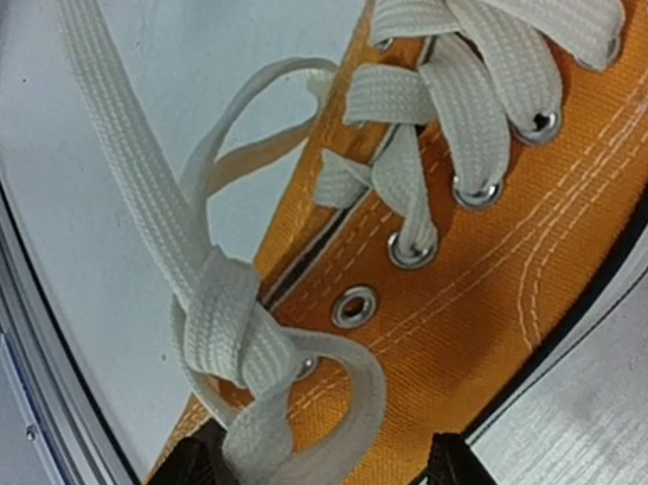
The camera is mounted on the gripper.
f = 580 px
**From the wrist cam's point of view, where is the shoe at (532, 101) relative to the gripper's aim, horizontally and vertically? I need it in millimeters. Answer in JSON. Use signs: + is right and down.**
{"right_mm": 34, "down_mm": -56}

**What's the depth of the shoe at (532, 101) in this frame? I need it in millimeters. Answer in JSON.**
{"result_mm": 93}

